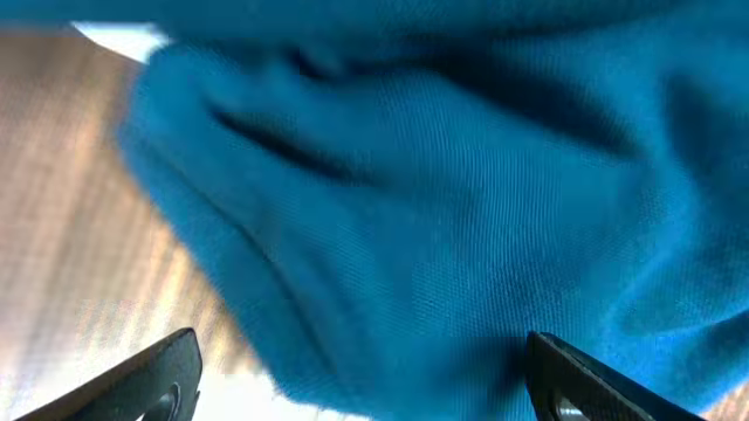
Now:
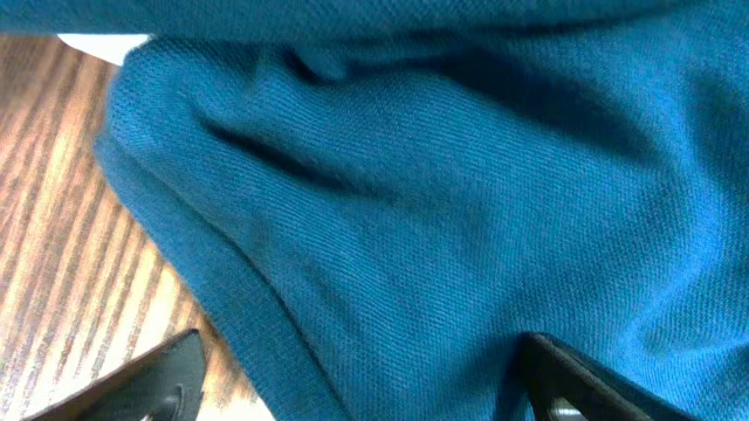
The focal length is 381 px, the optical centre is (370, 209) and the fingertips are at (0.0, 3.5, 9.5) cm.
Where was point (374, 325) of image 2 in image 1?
[369, 306]
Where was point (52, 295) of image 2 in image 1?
[76, 271]
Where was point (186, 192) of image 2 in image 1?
[199, 179]
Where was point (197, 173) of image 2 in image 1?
[209, 161]
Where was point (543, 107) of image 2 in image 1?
[526, 103]
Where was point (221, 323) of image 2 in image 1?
[227, 298]
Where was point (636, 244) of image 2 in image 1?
[615, 232]
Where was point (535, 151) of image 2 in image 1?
[519, 144]
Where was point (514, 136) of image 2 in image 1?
[500, 130]
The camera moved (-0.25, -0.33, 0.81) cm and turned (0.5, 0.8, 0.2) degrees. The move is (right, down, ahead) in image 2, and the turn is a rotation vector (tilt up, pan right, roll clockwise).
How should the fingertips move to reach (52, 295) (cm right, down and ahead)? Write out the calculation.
Match in image 1: (76, 271)
Lens distortion: small
With the camera's turn undone = (76, 271) rotated by (-0.5, -0.8, -0.2) degrees = (67, 276)
Disparity in y = 276 - 295 = -19 px
Pixels from centre = 276 - 209 = 67 px
Depth = (focal length * move down - pixels from centre * move ahead) / disparity = (381 * (-0.33) - 67 * 0.81) / (-19) = (-125.73 - 54.27) / (-19) = -180 / (-19) = 9.5 cm
Right of the camera = (x - centre x) * depth / focal length = (52 - 370) * 9.5 / 381 = -7.9 cm
Down from the camera = (y - centre y) * depth / focal length = (295 - 209) * 9.5 / 381 = 2.1 cm
Offset = (right, down, depth) - fingertips = (-7.9, 2.1, 9.5) - (0.0, 3.5, 9.5) = (-7.9, -1.4, 0.0) cm
Between the fingers? no
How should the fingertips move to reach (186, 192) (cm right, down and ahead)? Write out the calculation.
Match in image 1: (199, 179)
Lens distortion: small
With the camera's turn undone = (199, 179) rotated by (-0.5, -0.8, -0.2) degrees = (193, 183)
Disparity in y = 183 - 192 = -9 px, too small to triangulate
Depth ~ 8.4 cm
Right of the camera = (x - centre x) * depth / focal length = (186 - 370) * 8.4 / 381 = -4.1 cm
Down from the camera = (y - centre y) * depth / focal length = (192 - 209) * 8.4 / 381 = -0.4 cm
Offset = (right, down, depth) - fingertips = (-4.1, -0.4, 8.4) - (0.0, 3.5, 9.5) = (-4.1, -3.9, -1.1) cm
Between the fingers? no
